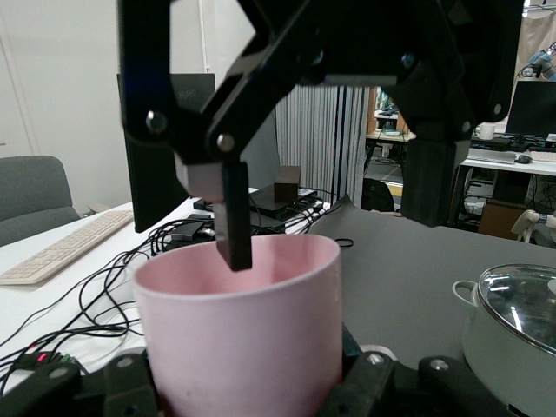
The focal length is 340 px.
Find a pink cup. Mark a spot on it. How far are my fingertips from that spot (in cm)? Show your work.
Where the fingertips would meet: pixel (259, 339), depth ~ 16.4 cm
Pink cup: pixel (244, 343), depth ~ 8.0 cm
Forward = object depth - fingertip depth = 8.0 - 16.4 = -8.4 cm
Right of the fingertips ~ 0.2 cm
Down from the fingertips ~ -3.1 cm
Straight-line distance = sqrt(forward**2 + right**2 + down**2) = sqrt((-8.4)**2 + 0.2**2 + (-3.1)**2) = 9.0 cm
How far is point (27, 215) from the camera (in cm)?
150.7
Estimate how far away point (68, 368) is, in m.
0.110
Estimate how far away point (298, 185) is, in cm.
116.0
